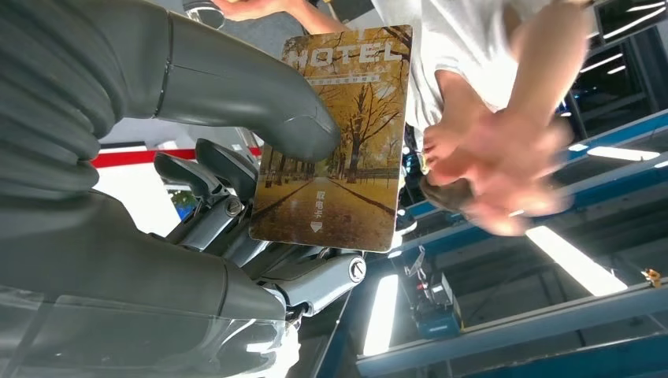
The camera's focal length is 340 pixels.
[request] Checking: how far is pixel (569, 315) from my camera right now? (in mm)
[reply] approx. 1954 mm
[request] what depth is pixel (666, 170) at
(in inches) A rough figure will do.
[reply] approx. 122 in
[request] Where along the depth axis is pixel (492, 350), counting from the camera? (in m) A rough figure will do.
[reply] approx. 2.13 m
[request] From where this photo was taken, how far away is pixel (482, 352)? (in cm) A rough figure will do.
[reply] approx. 215 cm
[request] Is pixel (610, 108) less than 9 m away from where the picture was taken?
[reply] yes
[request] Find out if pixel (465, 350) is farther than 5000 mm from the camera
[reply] no
